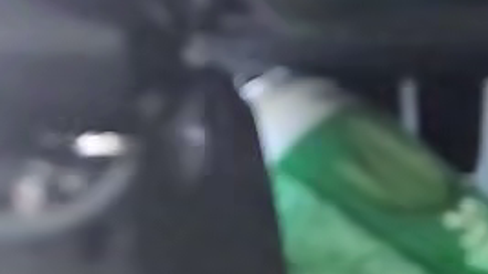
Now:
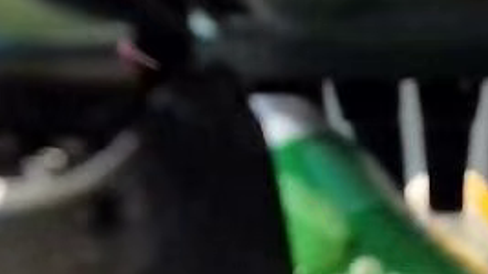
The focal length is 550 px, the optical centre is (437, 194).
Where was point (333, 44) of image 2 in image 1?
on the gripper
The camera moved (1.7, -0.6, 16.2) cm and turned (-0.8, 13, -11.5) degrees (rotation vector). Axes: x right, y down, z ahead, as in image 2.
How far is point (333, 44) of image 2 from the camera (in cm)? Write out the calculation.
In image 1: it moves with the camera, so can't triangulate
Depth by eye: about 7.2 cm
